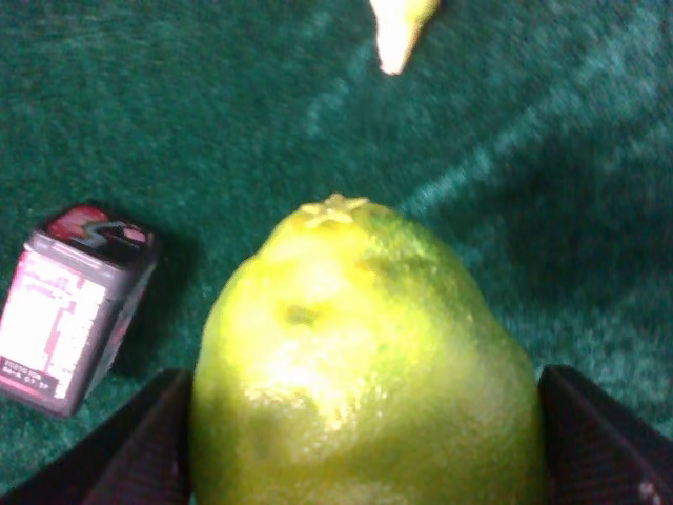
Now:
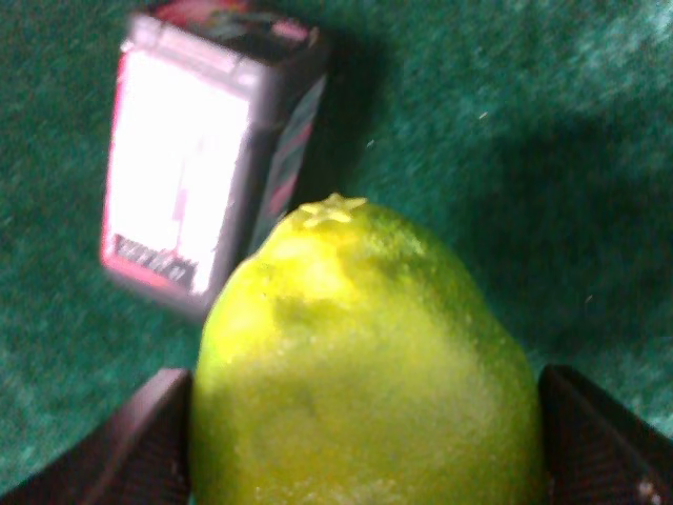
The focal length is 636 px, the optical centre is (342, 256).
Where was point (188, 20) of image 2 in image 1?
[69, 233]
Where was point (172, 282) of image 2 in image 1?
[40, 390]
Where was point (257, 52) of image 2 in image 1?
[115, 258]
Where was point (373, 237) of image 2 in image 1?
moved
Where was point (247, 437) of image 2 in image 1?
moved
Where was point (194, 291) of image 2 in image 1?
[56, 396]
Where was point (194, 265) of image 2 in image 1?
[56, 381]
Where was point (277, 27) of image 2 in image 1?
[126, 235]
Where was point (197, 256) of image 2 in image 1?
[59, 375]
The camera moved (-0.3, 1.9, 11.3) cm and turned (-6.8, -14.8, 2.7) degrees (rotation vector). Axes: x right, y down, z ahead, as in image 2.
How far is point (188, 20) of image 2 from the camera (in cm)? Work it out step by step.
Same point in image 1: (69, 233)
Lens distortion: small
Without the rotation = (69, 233) rotated by (6.8, 14.8, -2.7) degrees = (244, 169)
Disparity in y = 169 - 20 = 149 px
Pixels from centre = 169 - 256 = -87 px
Depth = (focal length * move down - pixels from centre * move ahead) / disparity = (636 * 1.9 - (-87) * 11.3) / 149 = (1208.4 - (-983.1)) / 149 = 2191.5 / 149 = 14.7 cm
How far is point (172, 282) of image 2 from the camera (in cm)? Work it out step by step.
Same point in image 1: (40, 390)
Lens distortion: small
Without the rotation = (40, 390) rotated by (6.8, 14.8, -2.7) degrees = (231, 314)
Disparity in x = 231 - 172 = 59 px
Pixels from centre = 231 - 342 = -111 px
Depth = (focal length * move right - pixels from centre * move ahead) / disparity = (636 * (-0.3) - (-111) * 11.3) / 59 = (-190.8 - (-1254.3)) / 59 = 1063.5 / 59 = 18.0 cm
